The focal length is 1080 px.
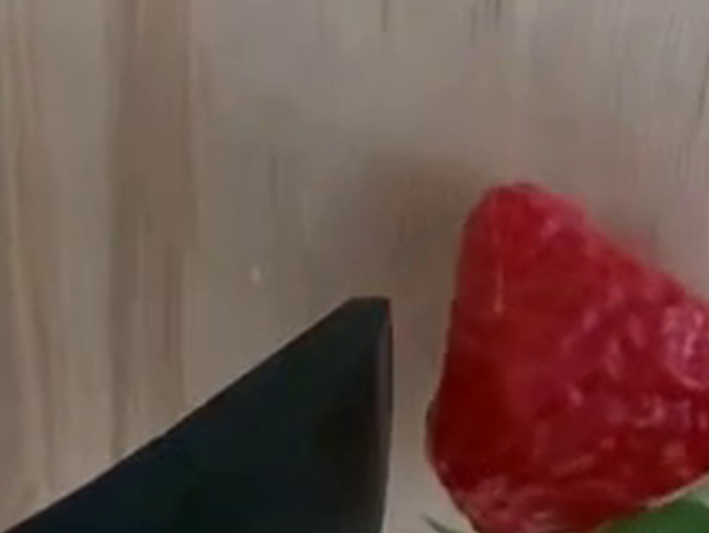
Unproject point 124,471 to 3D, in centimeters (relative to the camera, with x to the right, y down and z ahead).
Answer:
(-1.4, 1.3, 7.3)

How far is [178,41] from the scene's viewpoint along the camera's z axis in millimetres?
117

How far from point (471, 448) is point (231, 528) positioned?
35 millimetres

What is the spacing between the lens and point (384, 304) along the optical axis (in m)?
0.105

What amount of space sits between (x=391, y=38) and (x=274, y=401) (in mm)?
47

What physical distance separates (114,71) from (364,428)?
51 millimetres

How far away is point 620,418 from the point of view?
92 millimetres

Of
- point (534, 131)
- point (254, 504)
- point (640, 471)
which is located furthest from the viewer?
point (534, 131)

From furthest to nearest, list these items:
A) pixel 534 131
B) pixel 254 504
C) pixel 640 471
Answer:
1. pixel 534 131
2. pixel 640 471
3. pixel 254 504

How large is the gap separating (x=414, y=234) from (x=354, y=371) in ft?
0.107

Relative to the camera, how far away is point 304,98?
4.60 inches

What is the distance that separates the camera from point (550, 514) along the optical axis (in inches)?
3.74

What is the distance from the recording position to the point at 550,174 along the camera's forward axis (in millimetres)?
115

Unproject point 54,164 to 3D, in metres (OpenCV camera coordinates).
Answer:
(-0.032, -0.011, 0.122)

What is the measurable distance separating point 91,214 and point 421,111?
0.125ft

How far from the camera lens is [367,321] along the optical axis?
10.0 cm

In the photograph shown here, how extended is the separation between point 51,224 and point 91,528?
0.064 meters

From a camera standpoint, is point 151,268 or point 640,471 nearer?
point 640,471

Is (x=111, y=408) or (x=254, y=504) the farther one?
(x=111, y=408)

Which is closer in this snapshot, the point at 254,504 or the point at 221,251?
the point at 254,504

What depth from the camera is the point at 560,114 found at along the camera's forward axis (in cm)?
11.3

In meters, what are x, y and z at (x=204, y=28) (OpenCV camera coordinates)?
(-0.016, -0.026, 0.117)

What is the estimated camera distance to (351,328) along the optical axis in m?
0.098
